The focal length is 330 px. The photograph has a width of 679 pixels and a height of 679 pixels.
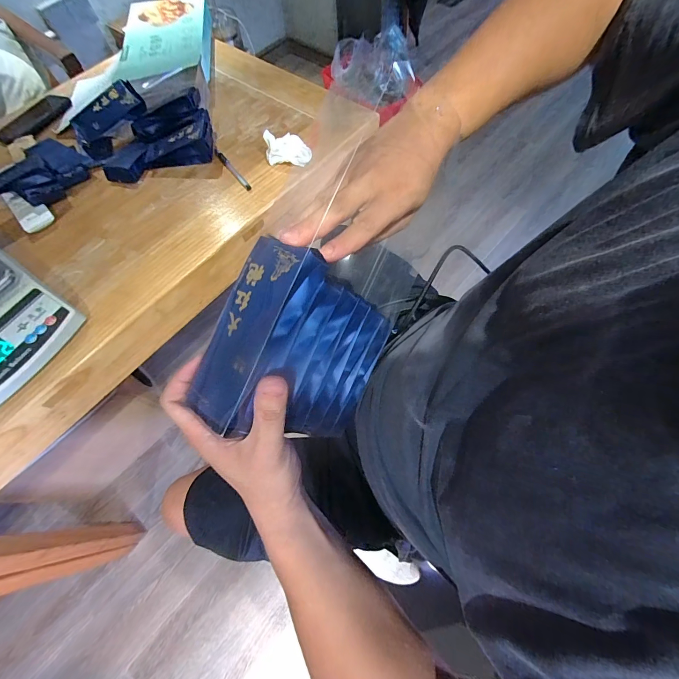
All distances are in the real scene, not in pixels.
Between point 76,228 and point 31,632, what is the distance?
109.7 cm

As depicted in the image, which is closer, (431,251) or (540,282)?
(540,282)

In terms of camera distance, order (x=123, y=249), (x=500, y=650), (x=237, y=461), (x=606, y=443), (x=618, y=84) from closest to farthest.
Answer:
(x=606, y=443), (x=500, y=650), (x=237, y=461), (x=618, y=84), (x=123, y=249)

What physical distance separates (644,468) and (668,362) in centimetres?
4.8

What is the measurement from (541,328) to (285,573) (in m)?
0.267

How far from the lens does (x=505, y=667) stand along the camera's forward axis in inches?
6.92

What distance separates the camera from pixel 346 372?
32.2 cm

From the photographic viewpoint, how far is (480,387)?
27.0 centimetres

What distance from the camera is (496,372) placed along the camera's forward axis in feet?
0.850

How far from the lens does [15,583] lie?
63.5cm

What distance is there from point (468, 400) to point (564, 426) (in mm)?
102

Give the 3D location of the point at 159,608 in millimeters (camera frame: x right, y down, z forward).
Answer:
(-507, 761, 925)

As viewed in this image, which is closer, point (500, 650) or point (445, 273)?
point (500, 650)

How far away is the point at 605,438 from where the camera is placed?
0.512 feet

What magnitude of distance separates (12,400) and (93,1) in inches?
74.69

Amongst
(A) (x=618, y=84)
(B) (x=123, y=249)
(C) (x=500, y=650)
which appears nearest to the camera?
(C) (x=500, y=650)

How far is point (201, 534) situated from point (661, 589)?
0.592 m

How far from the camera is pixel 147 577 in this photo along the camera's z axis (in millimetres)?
959

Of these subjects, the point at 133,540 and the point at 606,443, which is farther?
the point at 133,540

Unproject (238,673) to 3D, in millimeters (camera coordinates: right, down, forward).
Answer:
(-262, 867, 852)

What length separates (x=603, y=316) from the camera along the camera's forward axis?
185 mm

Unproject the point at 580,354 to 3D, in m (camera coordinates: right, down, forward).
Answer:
(0.138, 0.009, 0.188)

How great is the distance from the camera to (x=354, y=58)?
72.11 inches
